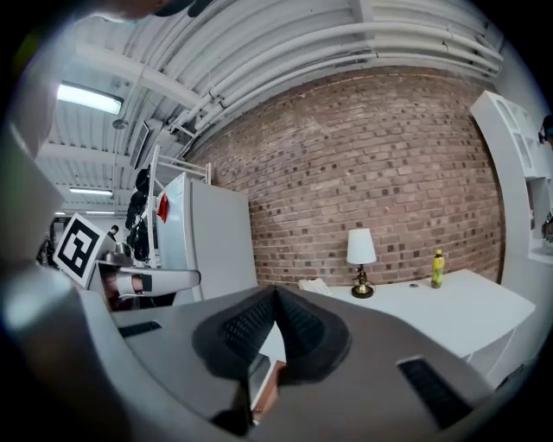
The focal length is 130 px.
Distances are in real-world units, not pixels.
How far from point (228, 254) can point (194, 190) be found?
1.470 feet

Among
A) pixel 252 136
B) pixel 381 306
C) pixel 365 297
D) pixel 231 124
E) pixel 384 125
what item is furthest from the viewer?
pixel 231 124

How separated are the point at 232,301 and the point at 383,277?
994 millimetres

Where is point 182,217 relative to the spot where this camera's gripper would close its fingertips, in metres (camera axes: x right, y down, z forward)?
(-0.466, -0.080, 0.472)

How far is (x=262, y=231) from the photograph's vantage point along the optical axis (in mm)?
1099

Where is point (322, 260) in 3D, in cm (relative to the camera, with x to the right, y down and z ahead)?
(31.8, 25.8, 87.3)

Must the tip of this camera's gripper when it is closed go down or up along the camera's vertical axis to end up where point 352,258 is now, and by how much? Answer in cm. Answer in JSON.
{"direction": "down", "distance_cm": 13.6}

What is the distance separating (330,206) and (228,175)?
42.31 inches

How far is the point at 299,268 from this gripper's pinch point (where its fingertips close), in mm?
904

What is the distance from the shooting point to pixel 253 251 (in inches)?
43.87

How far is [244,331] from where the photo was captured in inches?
2.68

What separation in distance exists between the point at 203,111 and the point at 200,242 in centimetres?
162.5

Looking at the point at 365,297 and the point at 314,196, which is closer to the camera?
the point at 365,297

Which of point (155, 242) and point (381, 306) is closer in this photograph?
point (381, 306)

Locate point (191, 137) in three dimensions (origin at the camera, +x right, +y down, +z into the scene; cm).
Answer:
(-125.1, -125.4, 152.4)

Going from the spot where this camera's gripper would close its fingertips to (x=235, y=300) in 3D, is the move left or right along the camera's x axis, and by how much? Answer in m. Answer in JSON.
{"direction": "left", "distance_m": 0.022}

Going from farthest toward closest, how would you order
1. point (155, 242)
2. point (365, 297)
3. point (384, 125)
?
1. point (155, 242)
2. point (384, 125)
3. point (365, 297)

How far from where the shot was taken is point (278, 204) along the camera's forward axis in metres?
1.03

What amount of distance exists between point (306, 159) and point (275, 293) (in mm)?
1018

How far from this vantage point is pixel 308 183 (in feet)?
3.04

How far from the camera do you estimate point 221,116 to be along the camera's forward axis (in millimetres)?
1209

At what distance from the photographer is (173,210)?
63.4 cm

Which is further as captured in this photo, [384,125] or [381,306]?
[384,125]

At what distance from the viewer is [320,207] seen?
0.89 meters

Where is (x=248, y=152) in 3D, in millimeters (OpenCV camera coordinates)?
(-285, -707, 1202)

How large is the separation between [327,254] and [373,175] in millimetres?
614

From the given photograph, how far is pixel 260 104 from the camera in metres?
1.18
